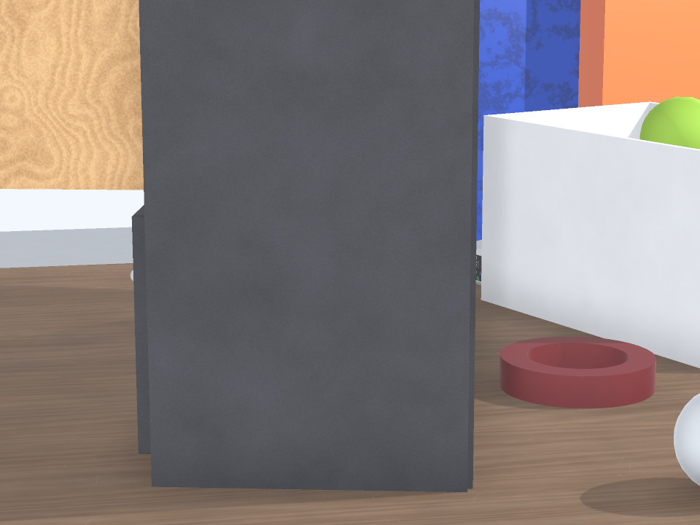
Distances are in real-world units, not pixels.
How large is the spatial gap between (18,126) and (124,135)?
0.07 meters

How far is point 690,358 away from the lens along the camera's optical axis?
52.25 inches

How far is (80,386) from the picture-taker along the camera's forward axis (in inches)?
50.00

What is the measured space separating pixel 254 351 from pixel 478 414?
0.23m

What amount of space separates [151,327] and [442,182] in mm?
198

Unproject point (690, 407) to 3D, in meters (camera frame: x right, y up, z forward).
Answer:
(0.206, -0.088, 1.025)

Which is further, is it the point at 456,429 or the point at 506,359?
the point at 506,359

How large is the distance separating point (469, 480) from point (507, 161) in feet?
1.67

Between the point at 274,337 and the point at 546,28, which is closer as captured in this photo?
the point at 274,337

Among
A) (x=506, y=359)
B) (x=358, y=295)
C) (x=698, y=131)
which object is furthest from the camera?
(x=698, y=131)

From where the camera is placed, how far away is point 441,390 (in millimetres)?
1026

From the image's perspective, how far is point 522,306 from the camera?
1.50m

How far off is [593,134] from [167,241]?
0.50m

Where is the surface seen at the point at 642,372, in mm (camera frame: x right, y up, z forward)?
(212, -80, 1225)

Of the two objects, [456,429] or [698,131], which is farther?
[698,131]

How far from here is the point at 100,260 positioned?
17.413ft

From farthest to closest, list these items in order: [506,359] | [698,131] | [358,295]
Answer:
[698,131]
[506,359]
[358,295]

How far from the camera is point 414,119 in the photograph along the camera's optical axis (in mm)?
994

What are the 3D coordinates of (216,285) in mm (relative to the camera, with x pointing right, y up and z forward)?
(-80, -14, 1021)

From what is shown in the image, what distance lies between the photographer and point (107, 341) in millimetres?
1403

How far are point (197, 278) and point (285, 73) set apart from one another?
13.6 cm

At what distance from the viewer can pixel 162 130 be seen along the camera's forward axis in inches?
39.51

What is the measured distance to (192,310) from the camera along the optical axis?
102.5 centimetres
